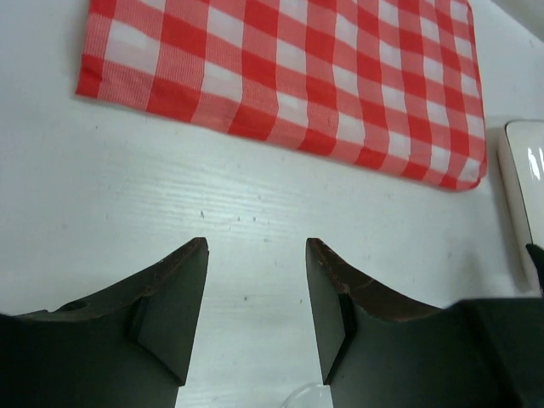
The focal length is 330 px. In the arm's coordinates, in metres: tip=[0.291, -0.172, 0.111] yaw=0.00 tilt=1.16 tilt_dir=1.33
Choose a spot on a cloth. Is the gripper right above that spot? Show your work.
Cloth: at (297, 76)
Where the gripper would land: (194, 258)
Error right in the image ≈ 0.081 m
Error up in the image ≈ 0.162 m
Image right, in the arm's axes = (cos(yaw), sin(yaw)) = (cos(0.00), sin(0.00)) = (1.000, 0.000)
Image up, in the arm's axes = (-sin(yaw), cos(yaw)) = (0.000, 1.000)
Move = error right * image right + error up * image up = 0.081 * (1.000, 0.000) + 0.162 * (0.000, 1.000) = (0.081, 0.162) m
Target = tip + move = (0.291, -0.172) + (0.081, 0.162) = (0.372, -0.010) m
Length of the move = sqrt(0.081^2 + 0.162^2) = 0.181 m
Lined up (within 0.02 m)? 0.181 >= 0.02, so no
